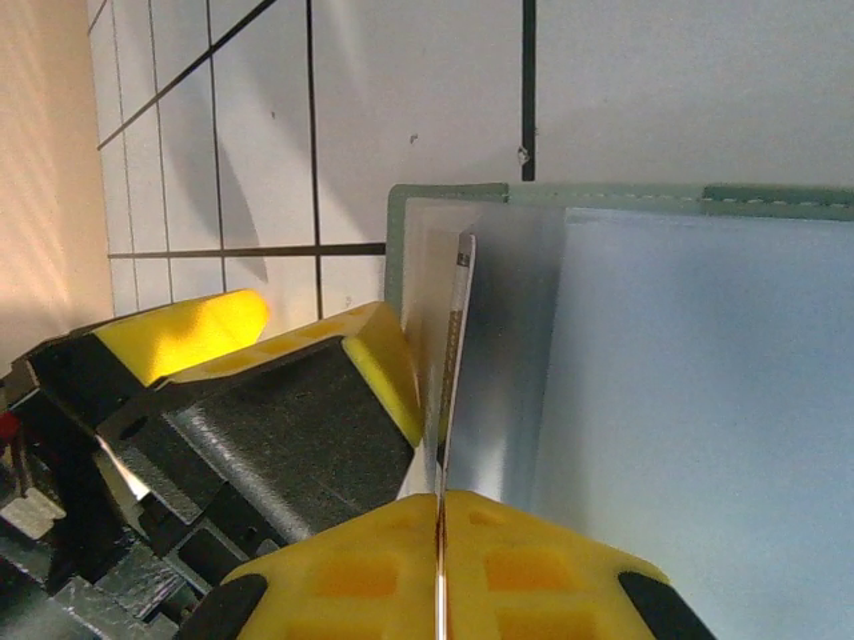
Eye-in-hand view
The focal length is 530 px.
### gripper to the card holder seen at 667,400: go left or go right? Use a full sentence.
With the gripper as reference, the card holder seen at 667,400 sits to the right.

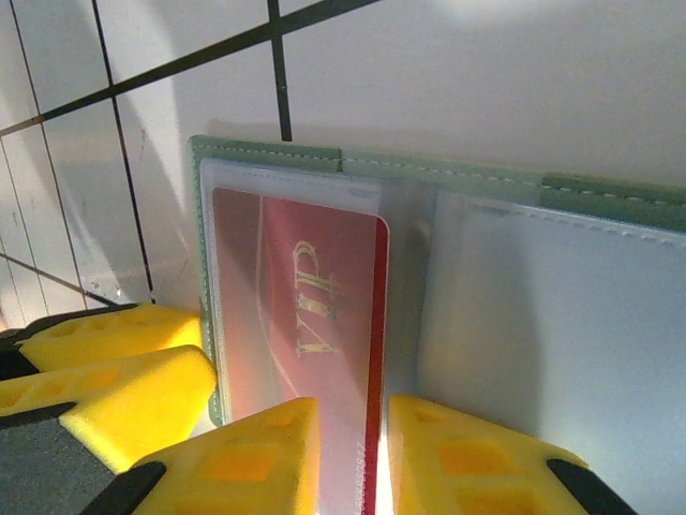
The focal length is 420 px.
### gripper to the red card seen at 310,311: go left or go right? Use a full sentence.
With the gripper as reference, the red card seen at 310,311 sits to the left.

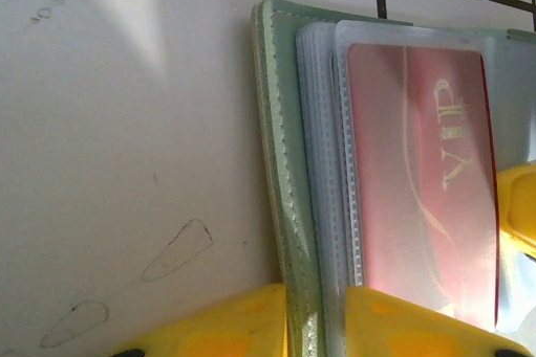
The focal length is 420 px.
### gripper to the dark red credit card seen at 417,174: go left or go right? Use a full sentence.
With the gripper as reference, the dark red credit card seen at 417,174 sits to the right.

